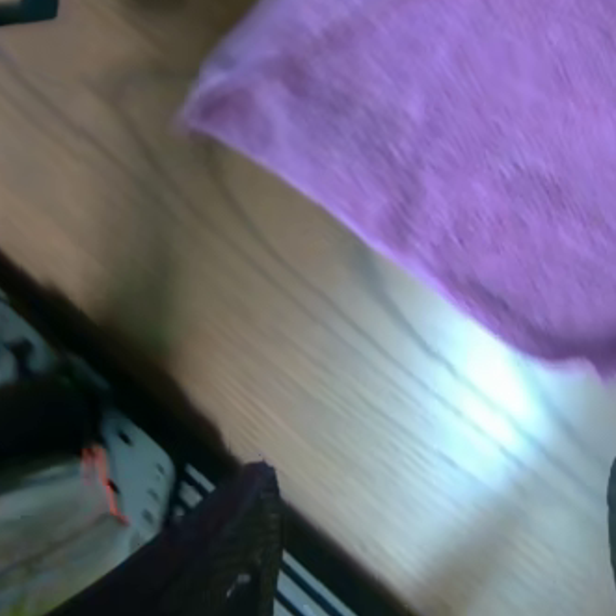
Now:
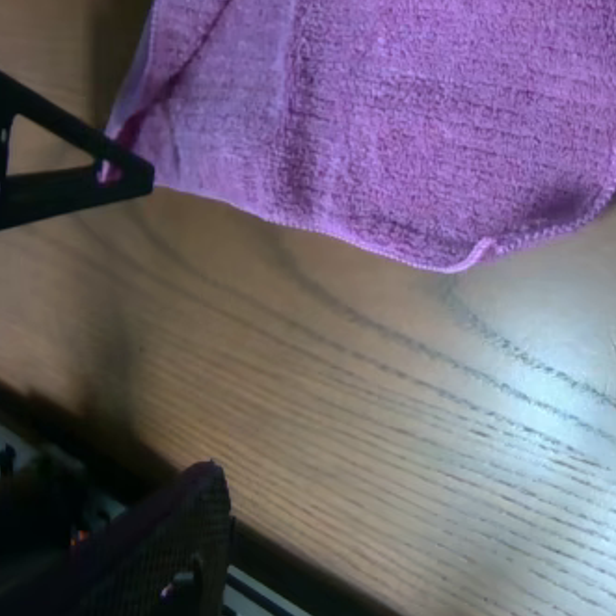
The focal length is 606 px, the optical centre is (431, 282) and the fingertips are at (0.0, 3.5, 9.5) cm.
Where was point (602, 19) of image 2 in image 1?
out of view
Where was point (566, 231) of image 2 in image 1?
out of view
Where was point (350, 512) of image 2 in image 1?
[374, 506]
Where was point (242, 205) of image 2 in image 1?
[341, 218]
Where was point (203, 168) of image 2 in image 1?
[306, 170]
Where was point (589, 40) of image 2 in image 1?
out of view
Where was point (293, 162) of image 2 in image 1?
[402, 204]
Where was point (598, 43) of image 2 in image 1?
out of view
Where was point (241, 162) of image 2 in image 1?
[351, 185]
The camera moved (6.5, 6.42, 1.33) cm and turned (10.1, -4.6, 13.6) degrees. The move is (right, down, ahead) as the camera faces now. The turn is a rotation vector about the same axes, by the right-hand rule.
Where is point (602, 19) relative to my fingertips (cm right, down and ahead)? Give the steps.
Match in image 1: out of view, so can't triangulate
Estimated depth ≈ 17.9 cm
Right of the camera = (x − centre x) × depth ÷ focal length = (602 − 431) × 17.9 ÷ 606 = 5.1 cm
Down from the camera = (y − centre y) × depth ÷ focal length = (19 − 282) × 17.9 ÷ 606 = -7.8 cm
Offset = (right, down, depth) − fingertips = (5.1, -7.8, 17.9) − (0.0, 3.5, 9.5) = (5.1, -11.3, 8.4) cm
Would the fingertips close on that exact spot? no
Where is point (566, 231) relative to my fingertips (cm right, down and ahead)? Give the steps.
Match in image 1: out of view, so can't triangulate
Estimated depth ≈ 19.4 cm
Right of the camera = (x − centre x) × depth ÷ focal length = (566 − 431) × 19.4 ÷ 606 = 4.3 cm
Down from the camera = (y − centre y) × depth ÷ focal length = (231 − 282) × 19.4 ÷ 606 = -1.6 cm
Offset = (right, down, depth) − fingertips = (4.3, -1.6, 19.4) − (0.0, 3.5, 9.5) = (4.3, -5.1, 9.9) cm
Would the fingertips close on that exact spot? no
